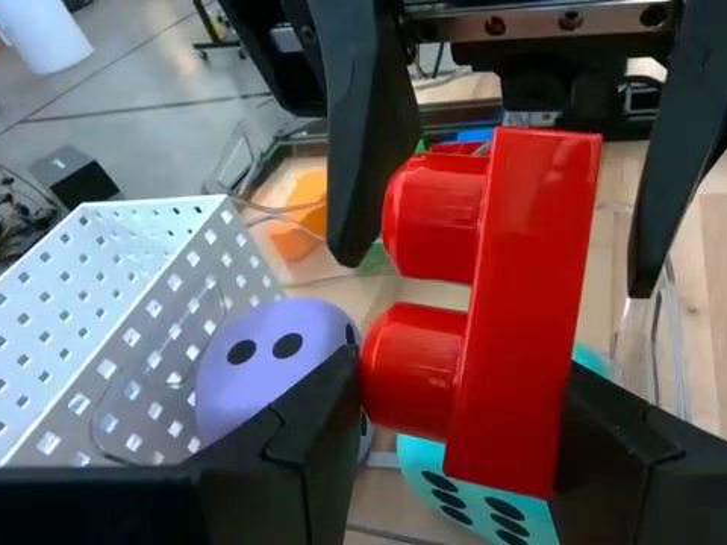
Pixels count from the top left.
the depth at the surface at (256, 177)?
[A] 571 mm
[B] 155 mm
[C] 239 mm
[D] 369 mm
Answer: [A] 571 mm
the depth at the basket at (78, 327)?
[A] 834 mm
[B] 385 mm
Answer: [B] 385 mm
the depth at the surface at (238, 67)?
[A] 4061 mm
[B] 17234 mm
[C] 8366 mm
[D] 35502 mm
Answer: [A] 4061 mm
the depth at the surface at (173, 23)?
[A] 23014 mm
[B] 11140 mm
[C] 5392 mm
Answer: [C] 5392 mm
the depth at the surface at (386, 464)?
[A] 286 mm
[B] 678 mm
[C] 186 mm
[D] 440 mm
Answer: [A] 286 mm
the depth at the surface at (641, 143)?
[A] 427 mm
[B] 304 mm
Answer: [A] 427 mm
